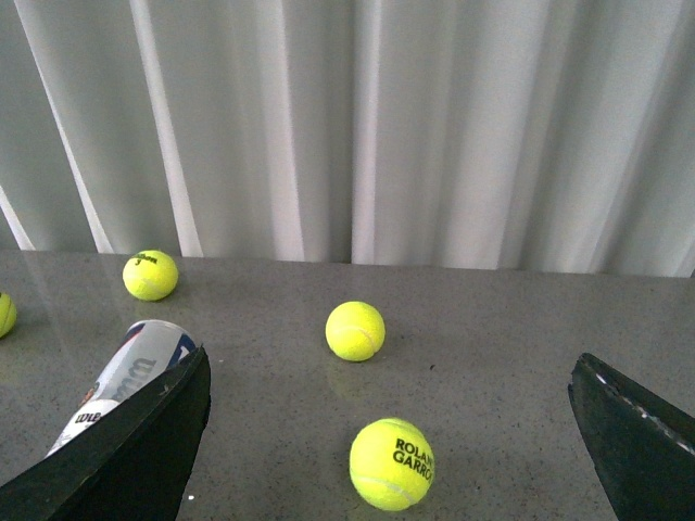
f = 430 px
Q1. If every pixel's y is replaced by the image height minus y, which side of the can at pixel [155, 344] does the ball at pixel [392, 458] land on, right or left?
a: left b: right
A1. b: right

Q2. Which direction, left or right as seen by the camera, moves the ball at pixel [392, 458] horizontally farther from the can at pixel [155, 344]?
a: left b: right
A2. b: right

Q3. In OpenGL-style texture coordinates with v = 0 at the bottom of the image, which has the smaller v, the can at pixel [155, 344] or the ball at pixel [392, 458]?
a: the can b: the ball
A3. b: the ball

